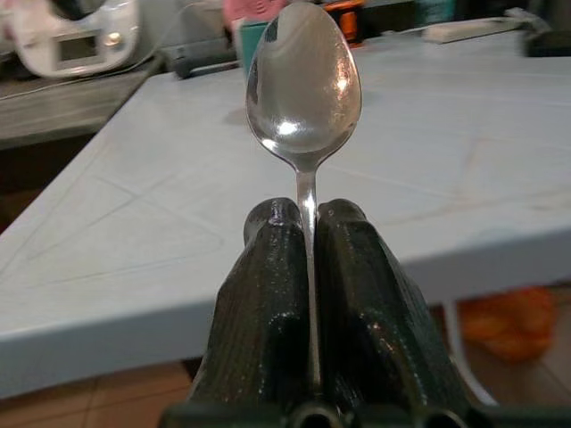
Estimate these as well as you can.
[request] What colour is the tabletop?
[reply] White
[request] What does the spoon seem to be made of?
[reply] The spoon seems to be made of shiny metal.
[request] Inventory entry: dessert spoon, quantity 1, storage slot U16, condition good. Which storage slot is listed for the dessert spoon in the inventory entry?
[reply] The dessert spoon is listed in storage slot U16.
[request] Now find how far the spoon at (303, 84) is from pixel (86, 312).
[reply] 15.1 cm
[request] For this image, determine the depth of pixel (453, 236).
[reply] 19.9 cm
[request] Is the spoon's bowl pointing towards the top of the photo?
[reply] Yes, the spoon's bowl is at the top, above its handle.
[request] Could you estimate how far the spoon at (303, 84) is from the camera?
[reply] 11.8 cm
